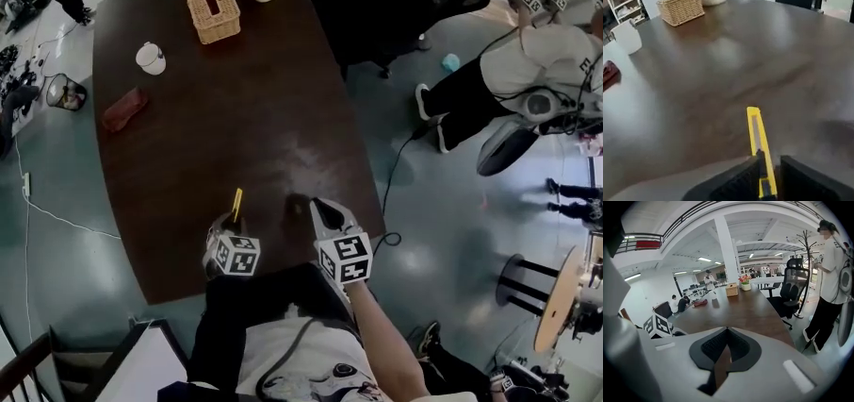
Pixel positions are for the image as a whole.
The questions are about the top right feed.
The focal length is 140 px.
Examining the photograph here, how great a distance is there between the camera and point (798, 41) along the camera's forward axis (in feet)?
0.709

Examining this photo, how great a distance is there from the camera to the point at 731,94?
0.172 m

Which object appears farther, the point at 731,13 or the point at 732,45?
the point at 731,13

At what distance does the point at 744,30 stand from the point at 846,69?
8.88 inches

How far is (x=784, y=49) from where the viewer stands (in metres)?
0.208

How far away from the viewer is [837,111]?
118 mm

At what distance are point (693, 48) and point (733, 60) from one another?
112 millimetres

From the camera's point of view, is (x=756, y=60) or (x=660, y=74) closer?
(x=756, y=60)

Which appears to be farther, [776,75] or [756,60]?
[756,60]

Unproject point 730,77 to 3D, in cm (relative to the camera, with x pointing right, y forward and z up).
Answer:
(0.2, 19.3, 3.2)

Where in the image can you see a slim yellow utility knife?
[757,148]

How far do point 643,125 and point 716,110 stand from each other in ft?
0.334

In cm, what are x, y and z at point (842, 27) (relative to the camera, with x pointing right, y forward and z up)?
(25.5, 22.1, 17.3)

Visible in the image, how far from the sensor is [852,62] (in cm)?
15.1

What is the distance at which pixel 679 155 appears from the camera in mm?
138

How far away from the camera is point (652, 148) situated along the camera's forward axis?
0.492 feet

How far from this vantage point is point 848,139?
0.318 feet

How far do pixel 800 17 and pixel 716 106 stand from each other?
324 millimetres
